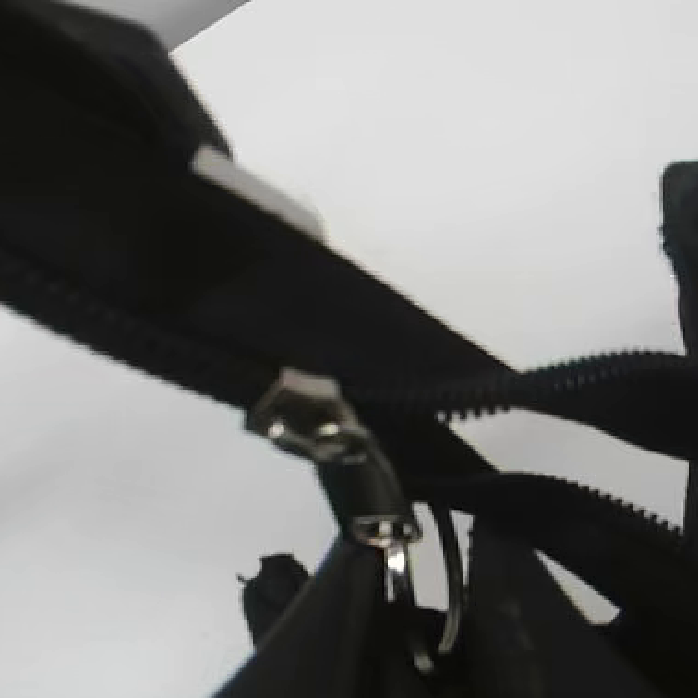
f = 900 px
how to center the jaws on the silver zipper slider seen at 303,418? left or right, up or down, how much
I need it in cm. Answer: left by 1.4 and up by 3.0
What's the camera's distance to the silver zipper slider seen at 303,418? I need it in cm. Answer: 10.2
